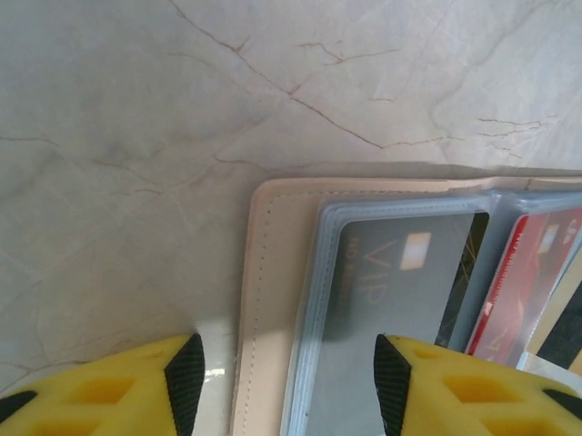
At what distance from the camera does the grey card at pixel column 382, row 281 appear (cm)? 9.9 cm from the camera.
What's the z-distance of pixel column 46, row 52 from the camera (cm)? 5.8 cm.
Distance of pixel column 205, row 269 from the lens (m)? The camera is 0.085 m from pixel column 205, row 269.
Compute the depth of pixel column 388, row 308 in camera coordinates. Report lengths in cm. 10.4 cm, roughly.
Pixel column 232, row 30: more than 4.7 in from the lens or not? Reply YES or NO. NO
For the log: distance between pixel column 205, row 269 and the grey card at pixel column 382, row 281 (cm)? ~4.8 cm
